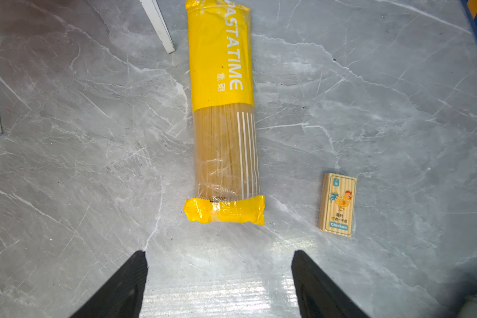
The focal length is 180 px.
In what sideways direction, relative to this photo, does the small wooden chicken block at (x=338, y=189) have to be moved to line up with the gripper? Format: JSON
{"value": "left"}
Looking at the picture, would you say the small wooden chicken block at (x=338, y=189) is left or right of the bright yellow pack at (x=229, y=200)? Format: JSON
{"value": "right"}
